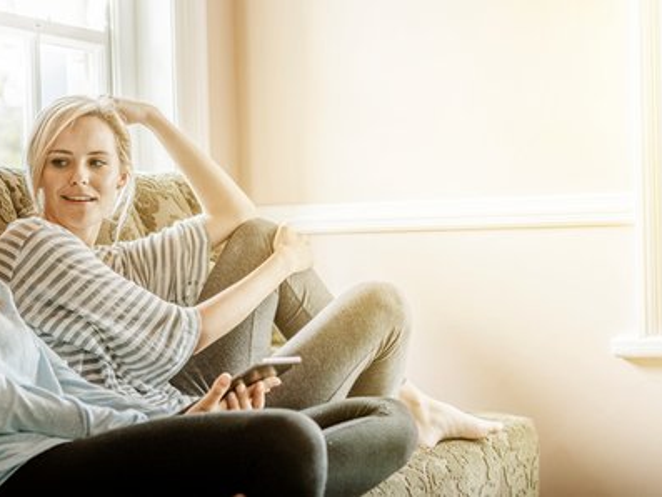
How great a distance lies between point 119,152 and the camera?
8.61ft

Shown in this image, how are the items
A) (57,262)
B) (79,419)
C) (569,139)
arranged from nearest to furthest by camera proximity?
(79,419)
(57,262)
(569,139)

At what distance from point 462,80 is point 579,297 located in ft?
2.02

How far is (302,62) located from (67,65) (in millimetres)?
654

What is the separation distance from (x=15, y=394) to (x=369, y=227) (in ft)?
6.33

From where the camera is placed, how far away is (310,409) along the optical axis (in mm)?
2301

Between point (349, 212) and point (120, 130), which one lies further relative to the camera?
point (349, 212)

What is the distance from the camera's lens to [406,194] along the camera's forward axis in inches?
145

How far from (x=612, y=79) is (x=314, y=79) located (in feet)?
2.69

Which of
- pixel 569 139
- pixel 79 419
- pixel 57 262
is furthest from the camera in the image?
pixel 569 139

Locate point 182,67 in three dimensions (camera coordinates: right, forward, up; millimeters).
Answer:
(-393, 3752, 480)

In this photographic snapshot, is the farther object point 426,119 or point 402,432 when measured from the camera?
point 426,119

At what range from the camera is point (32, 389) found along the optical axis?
197cm

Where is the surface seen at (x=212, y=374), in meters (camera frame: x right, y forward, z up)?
(-0.22, 2.66, -0.24)

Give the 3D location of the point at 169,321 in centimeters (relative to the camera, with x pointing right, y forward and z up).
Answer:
(-28, 241, -12)

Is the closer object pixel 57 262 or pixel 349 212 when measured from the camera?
pixel 57 262

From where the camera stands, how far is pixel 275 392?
2.46 metres

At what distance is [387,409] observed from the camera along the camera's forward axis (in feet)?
7.38

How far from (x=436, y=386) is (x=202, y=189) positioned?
3.68 feet

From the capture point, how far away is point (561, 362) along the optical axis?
3522 millimetres

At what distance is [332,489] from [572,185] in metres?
1.62

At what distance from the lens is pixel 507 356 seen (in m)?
3.58

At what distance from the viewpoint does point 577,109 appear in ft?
11.3
